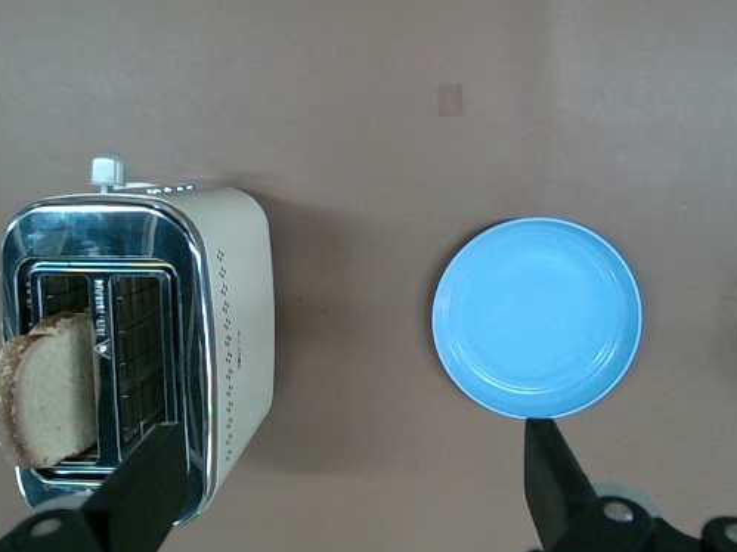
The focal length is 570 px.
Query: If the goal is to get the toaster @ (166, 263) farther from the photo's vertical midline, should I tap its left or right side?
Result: Right.
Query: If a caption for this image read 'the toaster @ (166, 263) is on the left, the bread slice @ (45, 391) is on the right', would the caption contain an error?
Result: Yes.
